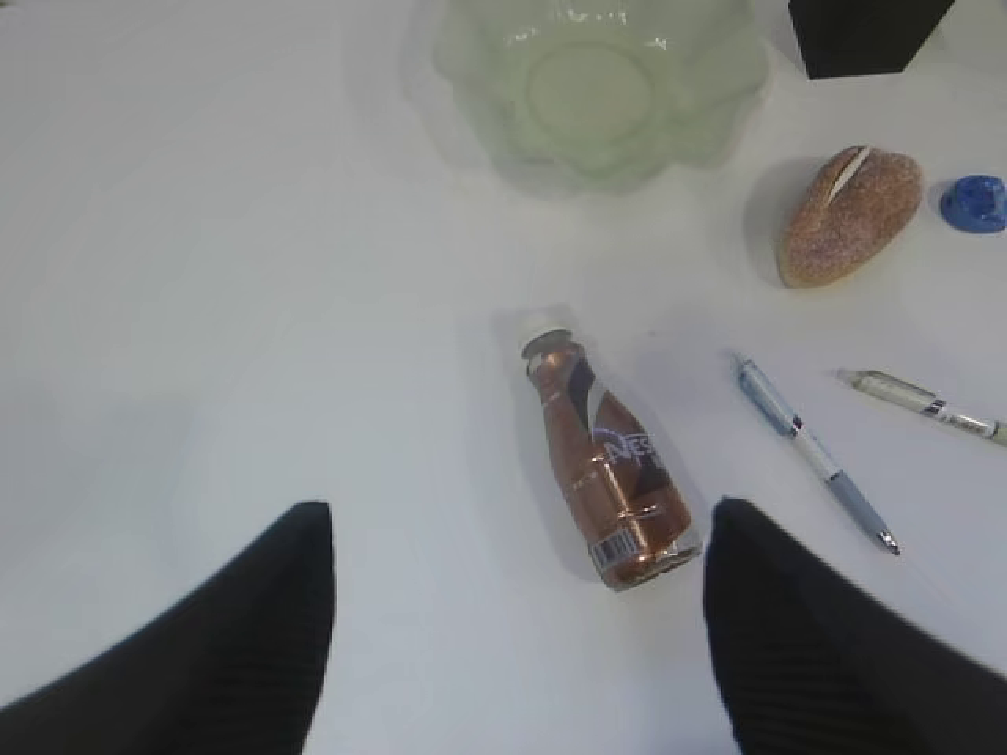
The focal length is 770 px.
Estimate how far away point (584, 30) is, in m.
0.57
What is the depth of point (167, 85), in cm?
55.6
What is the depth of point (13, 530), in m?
0.45
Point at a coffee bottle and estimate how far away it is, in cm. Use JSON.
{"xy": [627, 507], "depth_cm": 39.9}
